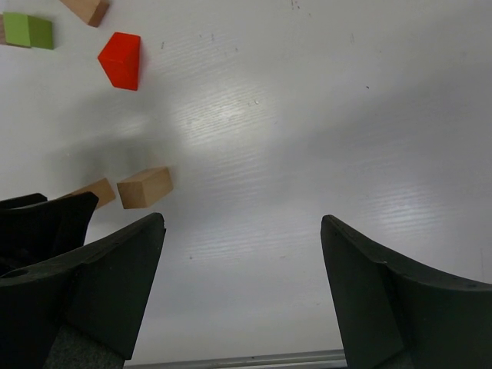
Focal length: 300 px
(1) How far sideways must you move the gripper to be aligned with the red block at (x=118, y=58) (cm)?
Solution: left 10.8 centimetres
(2) Q: lateral offset of the tan block at (x=101, y=188) from the end effector's fingertips. Report lengths in cm.
Solution: left 14.9 centimetres
(3) Am I closer to the tan cube at (x=146, y=187) or to the lime green block at (x=28, y=31)?
Solution: the tan cube
